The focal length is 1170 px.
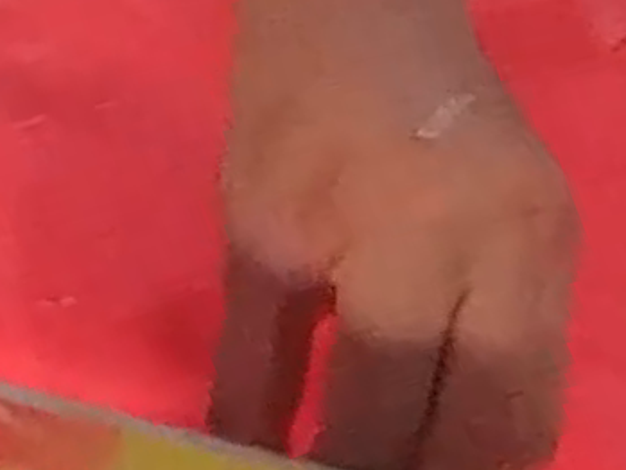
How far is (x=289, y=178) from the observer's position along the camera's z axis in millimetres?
256

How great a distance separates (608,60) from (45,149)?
0.627ft

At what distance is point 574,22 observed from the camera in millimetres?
408

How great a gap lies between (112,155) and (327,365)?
0.552ft

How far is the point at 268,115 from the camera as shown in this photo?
0.274 m

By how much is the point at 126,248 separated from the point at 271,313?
12.1 cm

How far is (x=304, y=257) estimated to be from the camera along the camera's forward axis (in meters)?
0.249

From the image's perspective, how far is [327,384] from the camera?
242mm

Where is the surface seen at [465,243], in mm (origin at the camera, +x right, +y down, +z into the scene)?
(31, 2, 233)

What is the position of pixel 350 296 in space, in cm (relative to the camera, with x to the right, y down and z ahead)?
(0.8, 1.3, 23.9)

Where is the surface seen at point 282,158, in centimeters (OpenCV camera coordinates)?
(-0.6, -1.7, 26.1)

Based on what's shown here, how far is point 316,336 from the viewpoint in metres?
0.245

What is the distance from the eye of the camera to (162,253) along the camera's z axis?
14.32 inches

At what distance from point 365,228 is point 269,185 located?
3.3cm

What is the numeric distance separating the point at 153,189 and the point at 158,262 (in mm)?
27

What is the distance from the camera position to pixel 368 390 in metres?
0.238

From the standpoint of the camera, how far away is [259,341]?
10.28 inches
